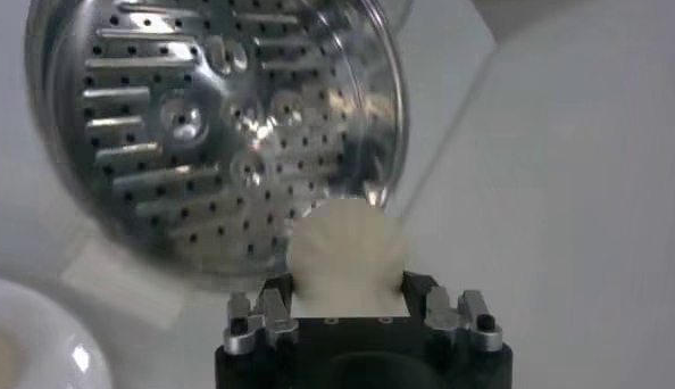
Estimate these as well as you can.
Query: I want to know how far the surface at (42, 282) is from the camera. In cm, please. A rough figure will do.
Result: Approximately 38 centimeters
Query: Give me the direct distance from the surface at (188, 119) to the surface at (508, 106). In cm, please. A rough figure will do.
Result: Approximately 57 centimeters
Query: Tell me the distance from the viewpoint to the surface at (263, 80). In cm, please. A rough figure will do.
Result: Approximately 36 centimeters
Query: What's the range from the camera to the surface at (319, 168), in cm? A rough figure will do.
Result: Approximately 39 centimeters
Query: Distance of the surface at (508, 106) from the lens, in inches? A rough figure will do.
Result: Approximately 26 inches
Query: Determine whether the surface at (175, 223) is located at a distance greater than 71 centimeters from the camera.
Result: No
